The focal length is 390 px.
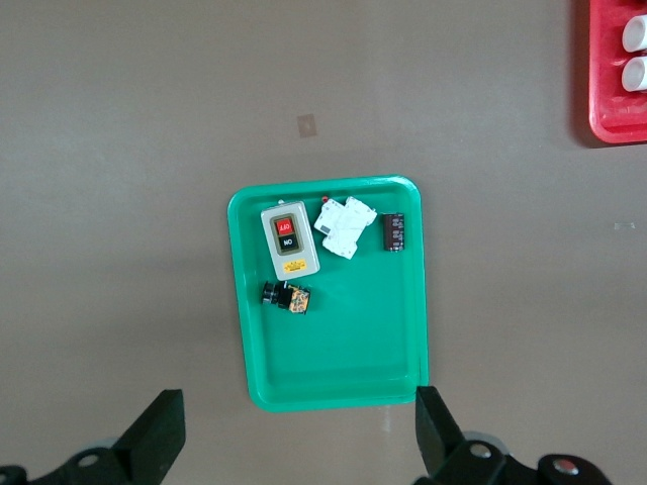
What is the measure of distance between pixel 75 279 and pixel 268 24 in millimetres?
461

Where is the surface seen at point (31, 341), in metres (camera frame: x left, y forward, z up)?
(0.452, 0.595, -0.145)

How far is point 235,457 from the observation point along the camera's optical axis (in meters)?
0.622

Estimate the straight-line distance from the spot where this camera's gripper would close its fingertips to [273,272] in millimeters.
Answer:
412

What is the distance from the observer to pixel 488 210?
560mm

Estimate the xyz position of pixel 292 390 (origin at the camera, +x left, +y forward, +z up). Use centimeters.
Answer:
(5.2, 59.4, -21.8)

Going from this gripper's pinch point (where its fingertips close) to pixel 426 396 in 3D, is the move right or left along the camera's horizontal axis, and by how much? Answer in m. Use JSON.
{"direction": "right", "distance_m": 0.046}

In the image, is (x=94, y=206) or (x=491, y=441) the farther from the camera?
(x=491, y=441)

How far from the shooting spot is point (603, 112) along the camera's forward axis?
0.533 metres

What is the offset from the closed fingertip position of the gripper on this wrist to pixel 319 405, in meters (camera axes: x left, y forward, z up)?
(0.000, 0.413, -0.173)

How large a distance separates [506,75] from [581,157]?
15.7 cm

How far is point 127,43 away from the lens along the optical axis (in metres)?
0.529

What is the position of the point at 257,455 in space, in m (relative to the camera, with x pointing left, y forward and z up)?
(0.111, 0.621, -0.333)

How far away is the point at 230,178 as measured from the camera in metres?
0.556

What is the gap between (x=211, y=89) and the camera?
0.538 m

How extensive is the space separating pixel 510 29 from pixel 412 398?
1.747 ft

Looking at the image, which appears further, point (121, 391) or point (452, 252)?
point (121, 391)

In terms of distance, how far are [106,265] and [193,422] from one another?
278 mm

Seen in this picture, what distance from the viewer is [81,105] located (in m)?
0.542

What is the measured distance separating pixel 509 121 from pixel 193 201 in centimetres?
45.8

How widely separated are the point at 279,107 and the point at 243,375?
1.312ft

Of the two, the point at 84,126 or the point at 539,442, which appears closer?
the point at 84,126

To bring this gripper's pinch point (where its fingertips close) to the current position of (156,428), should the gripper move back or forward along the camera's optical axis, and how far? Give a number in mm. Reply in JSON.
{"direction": "back", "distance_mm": 39}

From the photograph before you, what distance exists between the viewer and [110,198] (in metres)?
0.562

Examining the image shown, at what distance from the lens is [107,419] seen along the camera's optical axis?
2.015 feet
